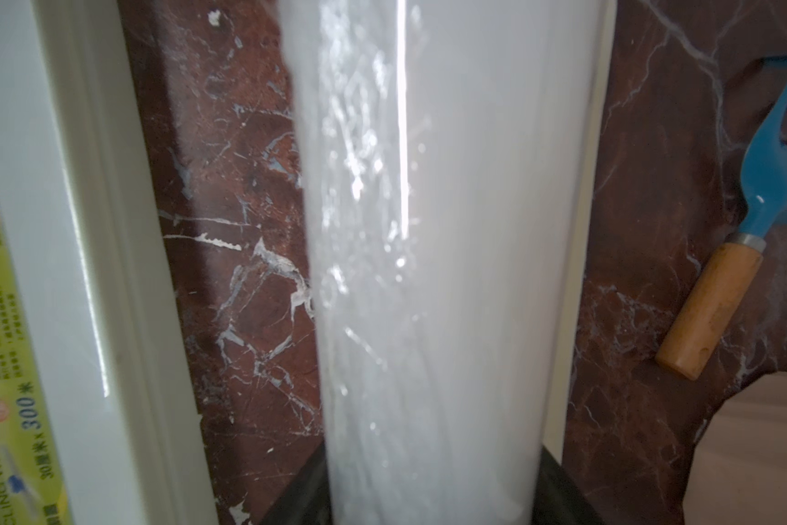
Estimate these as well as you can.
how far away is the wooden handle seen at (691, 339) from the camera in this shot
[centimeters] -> 17.9 cm.
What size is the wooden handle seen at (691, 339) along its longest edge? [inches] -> 3.2 in.
